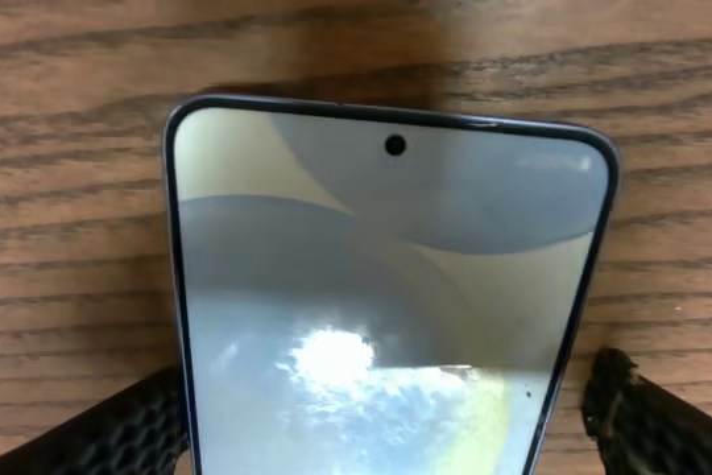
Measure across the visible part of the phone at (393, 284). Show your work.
Real size ≈ 8.1 cm
Endpoints: (176, 284), (587, 284)
Apparent size = 587 - 176 = 411 px
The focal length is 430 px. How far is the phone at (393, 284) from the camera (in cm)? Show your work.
Distance = focal length · real size / apparent size = 430 · 8.1 / 411 = 8.5 cm
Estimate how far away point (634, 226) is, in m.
0.083
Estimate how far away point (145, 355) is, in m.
0.093
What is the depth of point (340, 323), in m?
0.086
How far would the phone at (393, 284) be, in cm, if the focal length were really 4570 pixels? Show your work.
Distance = focal length · real size / apparent size = 4570 · 8.1 / 411 = 90.1 cm
